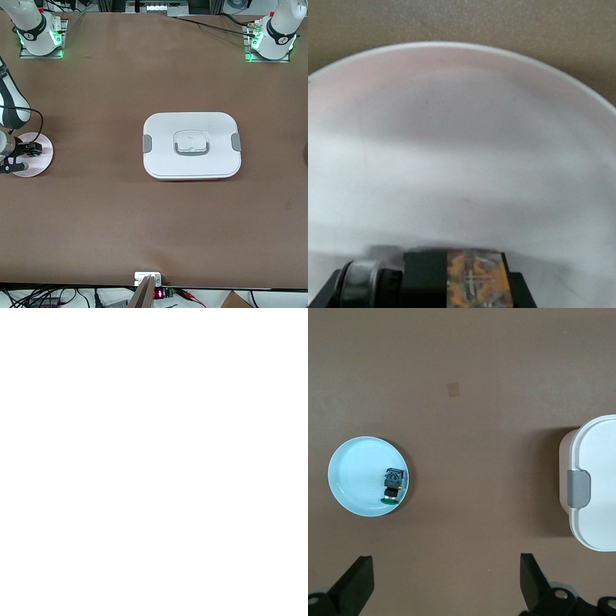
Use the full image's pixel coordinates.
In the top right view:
1. Depth of pixel (515, 202) from the viewer?
A) 14.5 cm B) 8.4 cm
A
2. Distance of the orange switch at pixel (455, 301) from the lens?
A) 12.3 cm B) 6.1 cm
A
3. Find the depth of pixel (562, 301).
A) 15.6 cm B) 8.4 cm
A
4. What is the depth value of pixel (426, 144)?
A) 7.0 cm B) 14.1 cm
B
